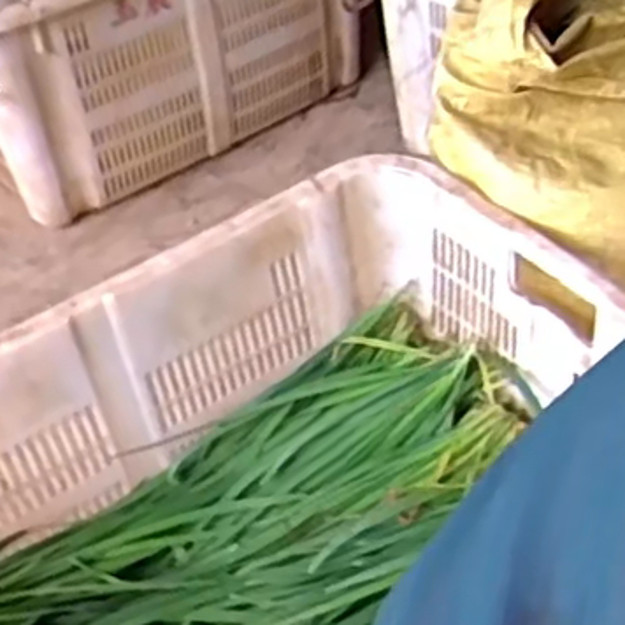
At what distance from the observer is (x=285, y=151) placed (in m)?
1.663

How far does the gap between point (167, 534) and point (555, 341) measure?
1.283 feet

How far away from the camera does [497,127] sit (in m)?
0.980

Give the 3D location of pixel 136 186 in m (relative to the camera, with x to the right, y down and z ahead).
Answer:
(-0.261, -0.187, 1.594)

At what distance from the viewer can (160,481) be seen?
1043 millimetres

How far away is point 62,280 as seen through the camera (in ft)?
4.780

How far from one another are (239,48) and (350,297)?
25.08 inches

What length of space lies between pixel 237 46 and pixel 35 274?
1.446 feet

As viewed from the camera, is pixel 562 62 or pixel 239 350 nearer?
pixel 562 62

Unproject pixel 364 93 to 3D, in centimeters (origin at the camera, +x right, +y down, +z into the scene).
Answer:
(8.7, -36.6, 176.8)

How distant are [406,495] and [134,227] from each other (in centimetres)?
76.4

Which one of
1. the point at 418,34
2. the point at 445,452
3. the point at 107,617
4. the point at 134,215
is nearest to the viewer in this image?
the point at 107,617

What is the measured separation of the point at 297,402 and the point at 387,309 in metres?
0.147

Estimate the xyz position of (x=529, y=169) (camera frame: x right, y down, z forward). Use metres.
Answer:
(0.195, -0.129, 0.945)

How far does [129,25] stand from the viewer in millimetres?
1426

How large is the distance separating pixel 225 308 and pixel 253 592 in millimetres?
260

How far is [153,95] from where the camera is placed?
4.992ft

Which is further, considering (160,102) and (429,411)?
(160,102)

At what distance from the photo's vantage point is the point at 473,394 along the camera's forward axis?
1.020 m

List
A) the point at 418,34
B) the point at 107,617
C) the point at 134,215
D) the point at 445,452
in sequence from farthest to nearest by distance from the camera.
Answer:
the point at 134,215 > the point at 418,34 > the point at 445,452 > the point at 107,617

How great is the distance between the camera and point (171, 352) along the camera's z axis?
0.985 m

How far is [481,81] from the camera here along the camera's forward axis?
0.968 metres

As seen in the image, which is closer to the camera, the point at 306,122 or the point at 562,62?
the point at 562,62
